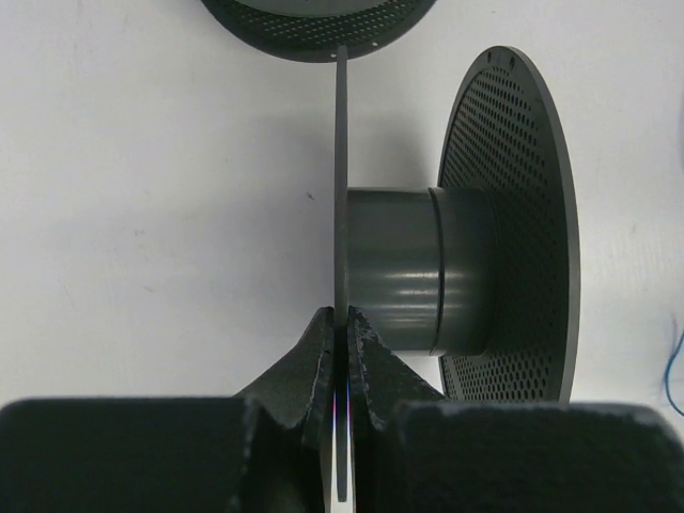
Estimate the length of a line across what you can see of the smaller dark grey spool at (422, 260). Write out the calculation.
Physical size: about 6.8 cm
Edges: (422, 189), (422, 353)
Size in pixels = 353 - 189 = 164 px
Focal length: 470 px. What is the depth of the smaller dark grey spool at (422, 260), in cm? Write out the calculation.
Depth = focal length * physical size / size in pixels = 470 * 6.8 / 164 = 19.5 cm
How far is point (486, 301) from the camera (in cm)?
18.2
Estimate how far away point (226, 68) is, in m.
0.32
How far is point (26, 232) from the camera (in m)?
0.32
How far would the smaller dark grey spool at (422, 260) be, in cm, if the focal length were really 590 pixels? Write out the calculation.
Depth = focal length * physical size / size in pixels = 590 * 6.8 / 164 = 24.5 cm
